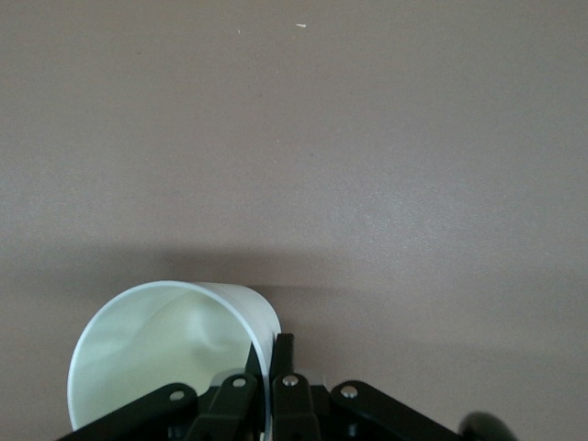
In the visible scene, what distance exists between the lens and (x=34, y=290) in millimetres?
212

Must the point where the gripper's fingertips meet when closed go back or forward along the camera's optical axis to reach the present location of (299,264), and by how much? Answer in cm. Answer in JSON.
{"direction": "forward", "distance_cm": 4.6}

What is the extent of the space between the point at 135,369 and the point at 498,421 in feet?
0.634

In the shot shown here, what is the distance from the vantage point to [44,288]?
0.212m

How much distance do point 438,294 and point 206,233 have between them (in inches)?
5.56

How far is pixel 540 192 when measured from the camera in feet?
0.686

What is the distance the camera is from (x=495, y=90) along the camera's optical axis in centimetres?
21.4

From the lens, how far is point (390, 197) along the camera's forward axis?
211 mm

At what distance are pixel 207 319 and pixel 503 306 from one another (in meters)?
0.171

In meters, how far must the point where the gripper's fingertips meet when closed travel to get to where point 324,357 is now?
0.054

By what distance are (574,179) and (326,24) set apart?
0.176 m

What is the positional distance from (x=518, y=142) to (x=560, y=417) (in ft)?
0.524

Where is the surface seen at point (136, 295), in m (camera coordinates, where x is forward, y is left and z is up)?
(0.141, 0.064, -0.029)

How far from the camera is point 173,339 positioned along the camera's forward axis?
18.5cm

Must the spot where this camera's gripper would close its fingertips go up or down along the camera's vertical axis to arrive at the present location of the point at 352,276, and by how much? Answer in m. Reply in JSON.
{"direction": "up", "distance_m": 0.028}

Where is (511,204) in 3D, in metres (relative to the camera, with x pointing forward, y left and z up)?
(0.209, -0.127, 0.010)

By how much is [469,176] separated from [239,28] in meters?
0.168

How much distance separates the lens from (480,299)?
20.6cm

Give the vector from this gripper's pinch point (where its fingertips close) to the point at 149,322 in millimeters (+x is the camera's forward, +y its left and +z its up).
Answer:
(4, 59, 12)

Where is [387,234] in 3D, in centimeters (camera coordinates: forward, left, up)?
(21.0, -5.4, -0.8)

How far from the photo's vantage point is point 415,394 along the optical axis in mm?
203

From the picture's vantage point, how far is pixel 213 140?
0.216 metres
